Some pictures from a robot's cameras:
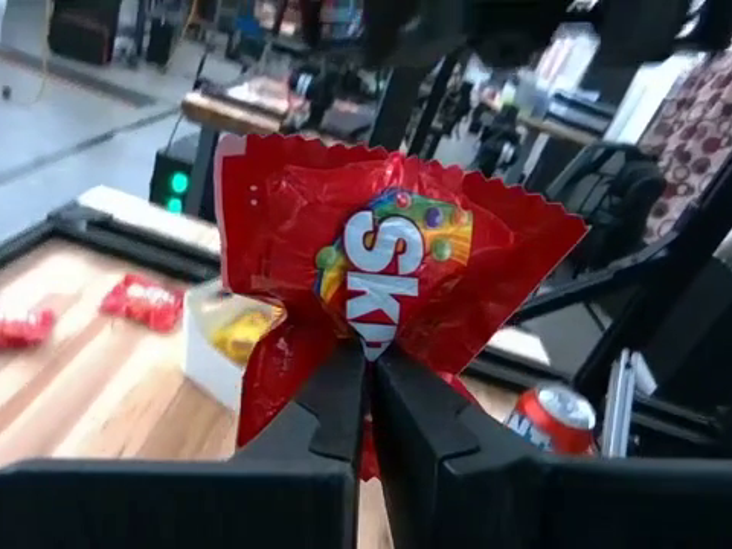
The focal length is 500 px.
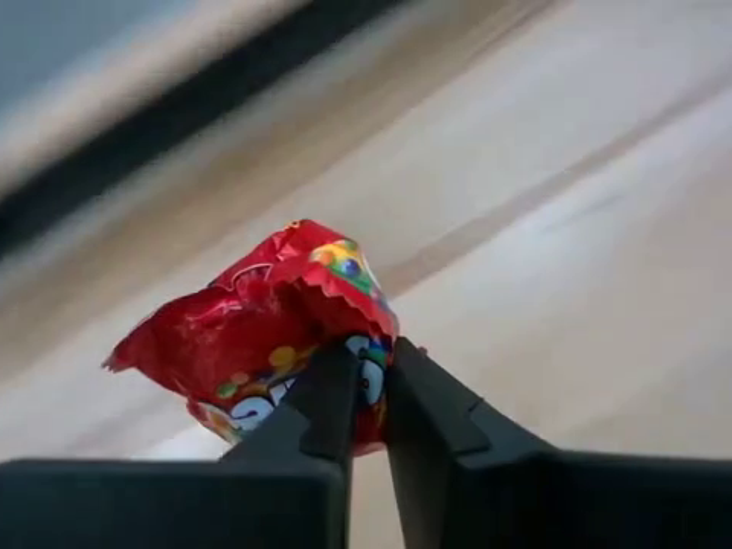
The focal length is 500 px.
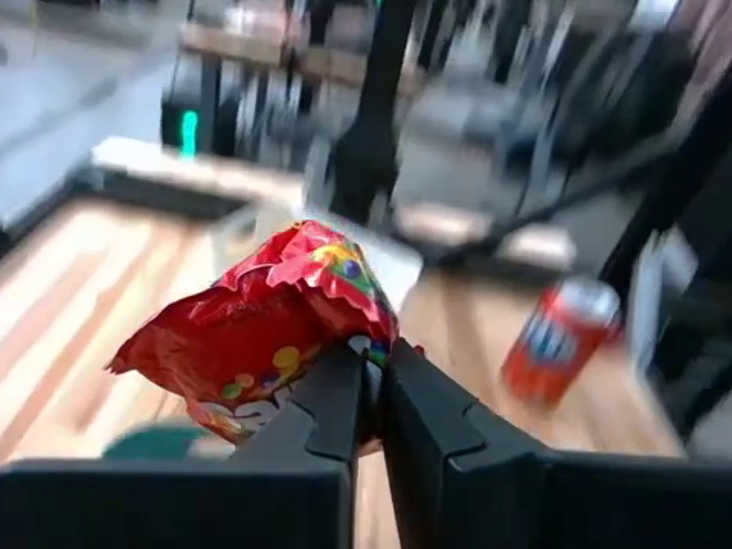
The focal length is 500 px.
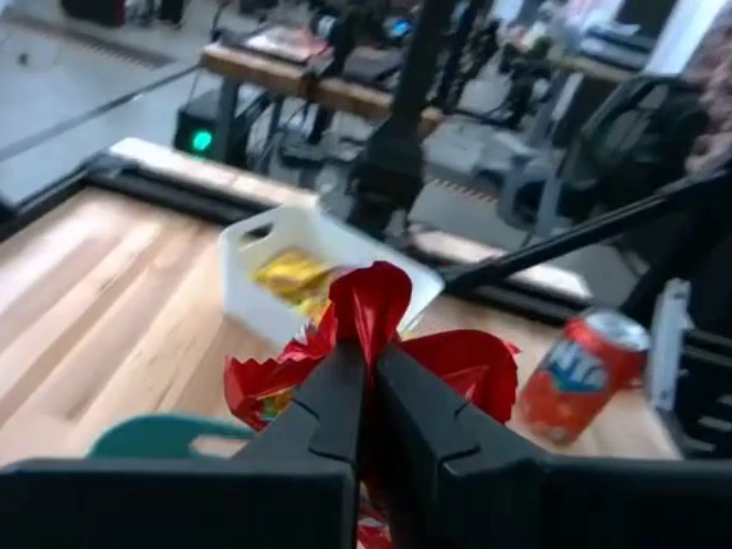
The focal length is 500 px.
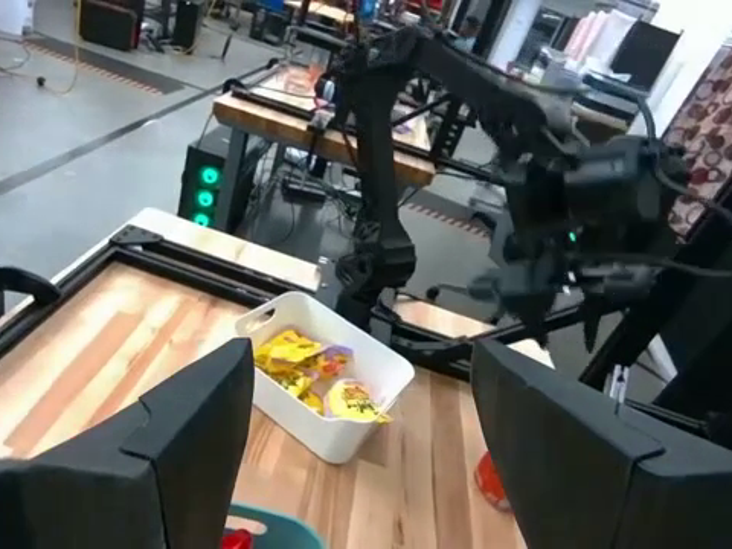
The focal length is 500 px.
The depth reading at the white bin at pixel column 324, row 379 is 606 mm.
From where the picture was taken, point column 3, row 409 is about 454 mm away.
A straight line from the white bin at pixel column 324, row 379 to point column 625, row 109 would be 3680 mm long.
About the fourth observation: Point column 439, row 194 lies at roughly 3271 mm from the camera.
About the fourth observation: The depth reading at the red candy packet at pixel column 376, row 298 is 106 mm.
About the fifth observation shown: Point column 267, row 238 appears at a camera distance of 2460 mm.
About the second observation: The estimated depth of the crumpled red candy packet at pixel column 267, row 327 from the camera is 100 mm.
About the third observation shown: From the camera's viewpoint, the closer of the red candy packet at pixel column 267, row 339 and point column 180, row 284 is the red candy packet at pixel column 267, row 339.
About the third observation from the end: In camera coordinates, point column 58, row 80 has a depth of 3286 mm.
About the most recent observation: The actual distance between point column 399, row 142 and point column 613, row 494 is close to 1781 mm.
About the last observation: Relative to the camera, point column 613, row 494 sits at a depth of 66 mm.
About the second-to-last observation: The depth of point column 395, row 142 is 568 mm.
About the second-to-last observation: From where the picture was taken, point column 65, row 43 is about 4056 mm away.
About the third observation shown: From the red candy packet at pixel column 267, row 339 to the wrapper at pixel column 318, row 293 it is 17 mm.
